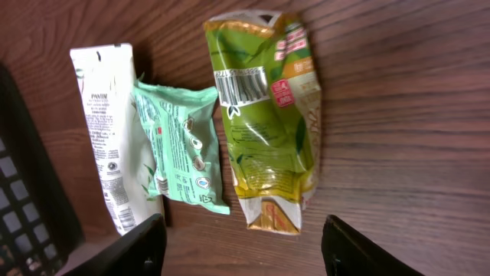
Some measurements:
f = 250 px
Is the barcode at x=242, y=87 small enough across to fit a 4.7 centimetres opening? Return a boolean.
True
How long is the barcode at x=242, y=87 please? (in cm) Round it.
3
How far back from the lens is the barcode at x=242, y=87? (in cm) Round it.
13
